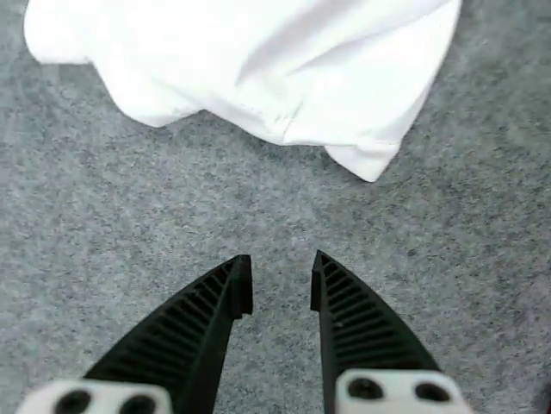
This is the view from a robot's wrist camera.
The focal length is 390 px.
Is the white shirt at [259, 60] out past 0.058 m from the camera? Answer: yes
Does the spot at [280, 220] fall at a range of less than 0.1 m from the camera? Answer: no
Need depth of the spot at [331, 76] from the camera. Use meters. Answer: 0.127 m
